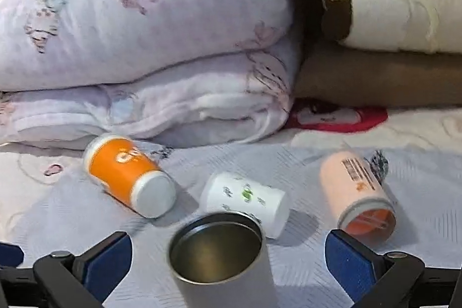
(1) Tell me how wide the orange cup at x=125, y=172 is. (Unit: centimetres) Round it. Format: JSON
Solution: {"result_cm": 7}
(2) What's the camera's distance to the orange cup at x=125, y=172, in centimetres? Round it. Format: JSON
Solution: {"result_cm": 45}
